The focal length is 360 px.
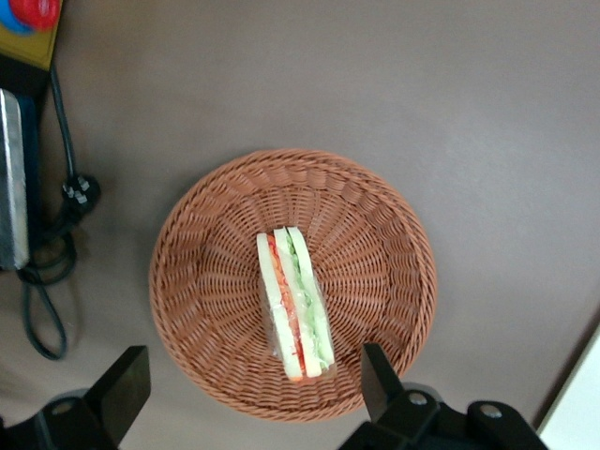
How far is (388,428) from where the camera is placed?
0.089m

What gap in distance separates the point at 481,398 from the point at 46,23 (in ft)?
2.031

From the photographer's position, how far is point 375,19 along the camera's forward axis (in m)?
0.374

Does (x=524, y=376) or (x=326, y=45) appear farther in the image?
(x=524, y=376)

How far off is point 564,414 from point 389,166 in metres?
0.382

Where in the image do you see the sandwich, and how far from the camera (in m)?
[295, 304], 0.338 m

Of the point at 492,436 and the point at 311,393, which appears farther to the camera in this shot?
the point at 311,393

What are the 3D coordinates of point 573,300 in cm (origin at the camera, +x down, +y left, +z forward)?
(8.3, -31.9, 42.6)

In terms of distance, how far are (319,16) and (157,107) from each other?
0.195 meters

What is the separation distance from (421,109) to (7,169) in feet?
1.288

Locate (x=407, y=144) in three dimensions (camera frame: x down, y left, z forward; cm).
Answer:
(-9.3, -11.4, 39.6)

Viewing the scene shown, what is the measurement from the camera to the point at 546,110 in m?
0.387

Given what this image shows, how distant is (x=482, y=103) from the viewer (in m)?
0.387

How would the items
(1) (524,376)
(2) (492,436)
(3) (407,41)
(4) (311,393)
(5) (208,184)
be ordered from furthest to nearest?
(1) (524,376)
(4) (311,393)
(3) (407,41)
(5) (208,184)
(2) (492,436)

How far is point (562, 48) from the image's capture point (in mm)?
376

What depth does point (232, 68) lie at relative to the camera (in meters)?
0.384

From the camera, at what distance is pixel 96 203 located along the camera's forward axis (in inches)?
16.16

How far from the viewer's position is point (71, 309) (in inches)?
17.12

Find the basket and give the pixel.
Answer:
(202, 282)
